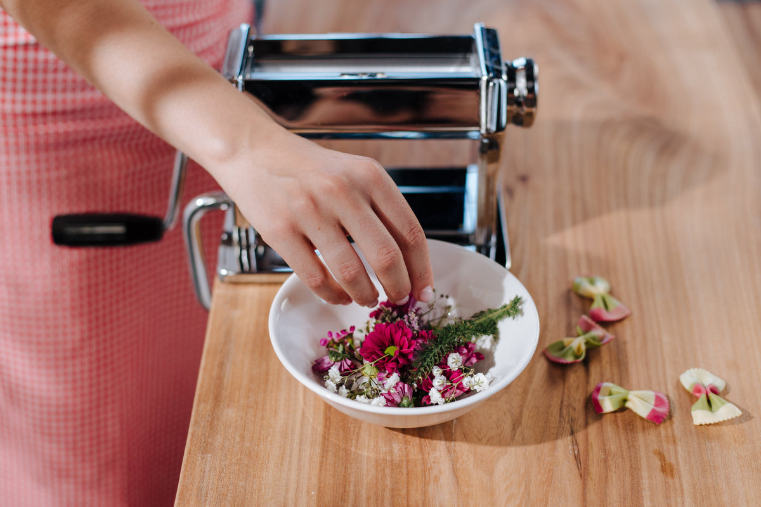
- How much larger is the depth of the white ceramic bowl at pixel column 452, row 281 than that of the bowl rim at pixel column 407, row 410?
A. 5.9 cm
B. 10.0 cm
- B. 10.0 cm
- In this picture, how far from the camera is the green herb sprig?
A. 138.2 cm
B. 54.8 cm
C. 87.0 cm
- B. 54.8 cm
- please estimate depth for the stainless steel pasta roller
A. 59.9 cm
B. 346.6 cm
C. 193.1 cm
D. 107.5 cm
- A. 59.9 cm
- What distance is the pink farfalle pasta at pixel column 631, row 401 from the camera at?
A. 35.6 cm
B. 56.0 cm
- B. 56.0 cm
